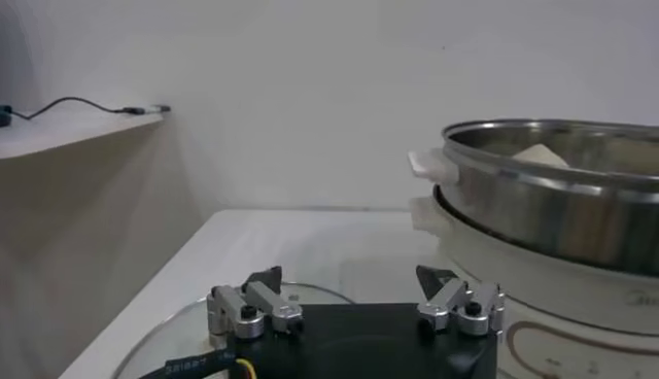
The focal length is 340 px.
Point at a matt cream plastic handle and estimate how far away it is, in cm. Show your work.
Location: (430, 165)
Endpoints: (411, 166), (457, 166)
Size in the image = 457 - 411 = 46 px
True size ~ 4.6 cm
Distance = focal length * true size / size in the image = 340 * 4.6 / 46 = 34.0 cm
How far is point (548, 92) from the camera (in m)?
0.628
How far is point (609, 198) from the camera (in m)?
0.234
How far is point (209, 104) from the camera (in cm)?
67.6
